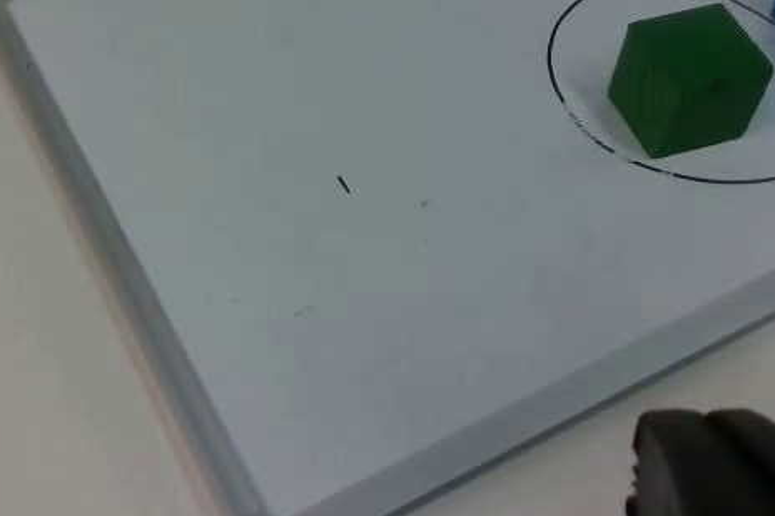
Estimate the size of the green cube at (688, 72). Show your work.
Real size ≈ 6.7 cm
Opposite edges: (674, 13), (706, 145)
Size in pixels = √((706 - 674)² + (145 - 13)²) = 136 px
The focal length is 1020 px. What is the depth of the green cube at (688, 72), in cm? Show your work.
Depth = focal length × real size / size in pixels = 1020 × 6.7 / 136 = 50.2 cm
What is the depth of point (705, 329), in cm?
44.8
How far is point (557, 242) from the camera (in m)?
0.48
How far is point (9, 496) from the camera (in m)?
0.41
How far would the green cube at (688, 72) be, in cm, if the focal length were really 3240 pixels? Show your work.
Depth = focal length × real size / size in pixels = 3240 × 6.7 / 136 = 159.6 cm
